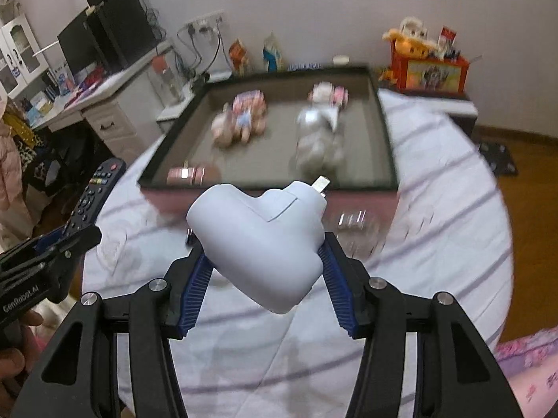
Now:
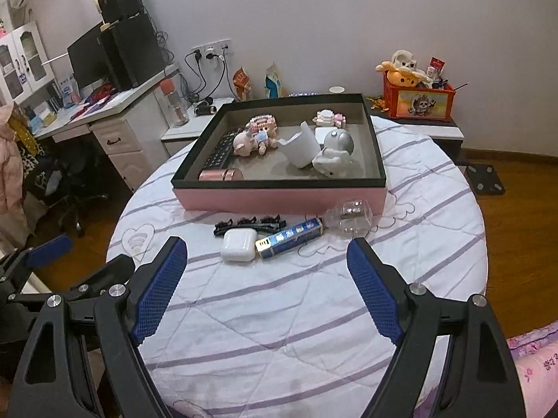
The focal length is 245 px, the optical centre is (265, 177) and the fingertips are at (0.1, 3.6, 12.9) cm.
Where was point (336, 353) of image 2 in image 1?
[319, 404]
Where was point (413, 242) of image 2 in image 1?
[430, 262]
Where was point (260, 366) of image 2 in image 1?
[232, 406]
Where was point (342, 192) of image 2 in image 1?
[340, 198]
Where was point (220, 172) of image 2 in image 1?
[190, 169]
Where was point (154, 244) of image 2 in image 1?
[125, 253]
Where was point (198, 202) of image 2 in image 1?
[167, 205]
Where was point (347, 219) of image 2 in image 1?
[346, 232]
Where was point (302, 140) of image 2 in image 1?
[294, 123]
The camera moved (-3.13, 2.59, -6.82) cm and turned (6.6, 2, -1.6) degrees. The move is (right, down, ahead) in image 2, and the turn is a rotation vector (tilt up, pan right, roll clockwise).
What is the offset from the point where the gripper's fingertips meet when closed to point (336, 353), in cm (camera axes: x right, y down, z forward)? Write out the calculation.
In image 1: (319, 404)
Lens distortion: too large to triangulate
Depth by eye ≈ 17.2 cm
Right of the camera ≈ 6.5 cm
Down from the camera ≈ 16.0 cm
Offset = (right, down, depth) - fingertips = (6.5, 16.0, 17.2) - (0.1, 3.6, 12.9) = (6.4, 12.4, 4.3) cm
Between the fingers? no
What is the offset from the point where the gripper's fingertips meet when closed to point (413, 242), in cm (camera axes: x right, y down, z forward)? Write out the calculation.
In image 1: (430, 262)
Lens distortion: too large to triangulate
Depth by eye ≈ 23.6 cm
Right of the camera ≈ 17.1 cm
Down from the camera ≈ 7.5 cm
Offset = (right, down, depth) - fingertips = (17.1, 7.5, 23.6) - (0.1, 3.6, 12.9) = (17.0, 3.9, 10.7) cm
Between the fingers? no
